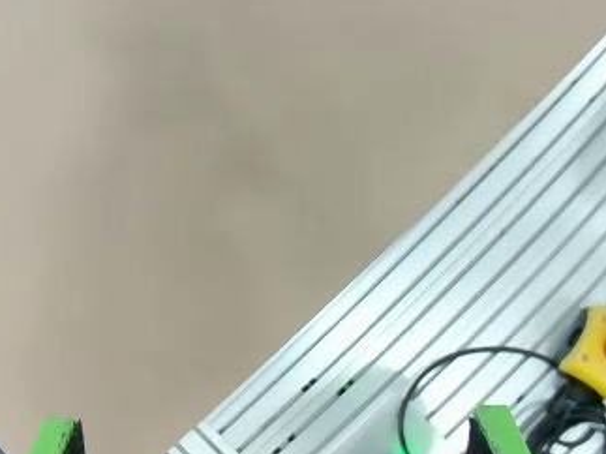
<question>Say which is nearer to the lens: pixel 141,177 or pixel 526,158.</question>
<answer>pixel 141,177</answer>
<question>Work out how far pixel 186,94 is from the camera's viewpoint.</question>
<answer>0.626 m</answer>
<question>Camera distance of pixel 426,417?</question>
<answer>0.730 m</answer>
